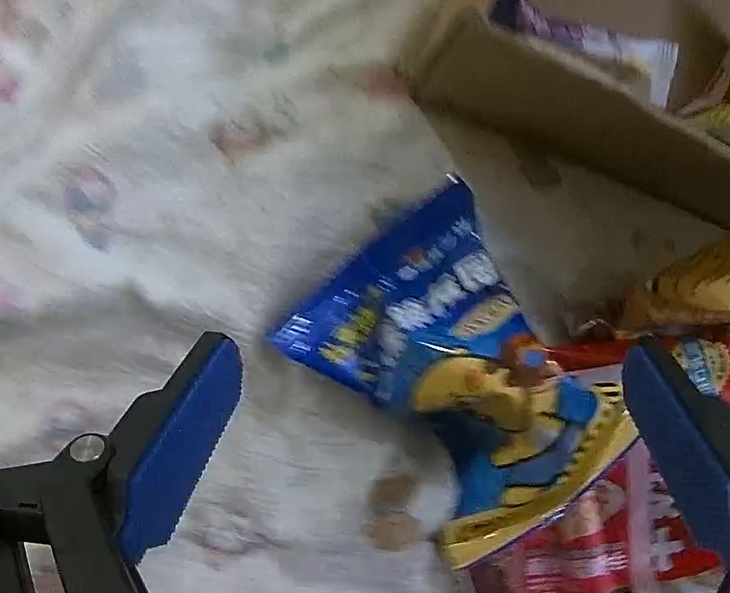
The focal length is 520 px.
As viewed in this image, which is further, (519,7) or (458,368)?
(519,7)

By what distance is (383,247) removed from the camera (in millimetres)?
152

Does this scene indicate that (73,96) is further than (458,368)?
Yes

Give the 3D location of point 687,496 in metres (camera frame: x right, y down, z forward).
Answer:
(0.053, 0.037, 0.071)

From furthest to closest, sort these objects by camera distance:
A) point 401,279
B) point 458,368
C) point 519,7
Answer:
point 519,7
point 401,279
point 458,368

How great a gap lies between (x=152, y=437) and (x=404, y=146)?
0.428 ft

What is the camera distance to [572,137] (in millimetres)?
153

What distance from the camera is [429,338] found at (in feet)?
0.442

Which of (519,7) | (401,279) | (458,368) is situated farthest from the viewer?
(519,7)

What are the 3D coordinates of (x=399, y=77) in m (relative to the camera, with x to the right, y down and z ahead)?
(0.012, -0.080, 0.178)

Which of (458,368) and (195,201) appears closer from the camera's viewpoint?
(458,368)

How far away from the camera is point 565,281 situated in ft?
0.590

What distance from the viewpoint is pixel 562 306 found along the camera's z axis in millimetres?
179

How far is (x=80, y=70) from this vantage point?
6.99 inches

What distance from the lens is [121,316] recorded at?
158 mm

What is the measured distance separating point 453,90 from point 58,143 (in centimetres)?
14.9

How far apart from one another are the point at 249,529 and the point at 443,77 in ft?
0.520

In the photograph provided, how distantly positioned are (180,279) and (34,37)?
0.145 metres

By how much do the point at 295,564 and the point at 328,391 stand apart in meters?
0.064

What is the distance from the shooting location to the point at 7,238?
0.159 meters

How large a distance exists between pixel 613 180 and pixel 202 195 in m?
0.155

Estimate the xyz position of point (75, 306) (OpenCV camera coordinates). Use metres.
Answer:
(-0.098, 0.007, 0.156)

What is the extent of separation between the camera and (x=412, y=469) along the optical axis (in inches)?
6.53
